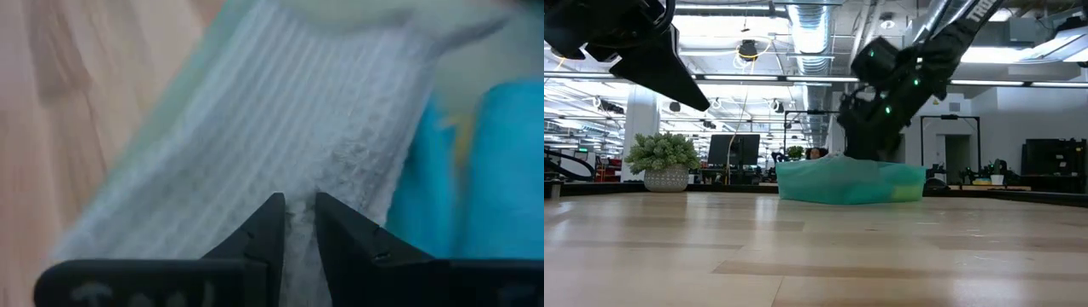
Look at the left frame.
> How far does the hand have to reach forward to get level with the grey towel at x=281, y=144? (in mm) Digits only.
67
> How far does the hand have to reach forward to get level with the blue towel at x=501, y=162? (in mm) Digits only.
16
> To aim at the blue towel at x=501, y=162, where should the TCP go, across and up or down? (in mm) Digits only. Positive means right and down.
+90, -10
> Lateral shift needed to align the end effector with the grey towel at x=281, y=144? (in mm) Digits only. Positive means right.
-6
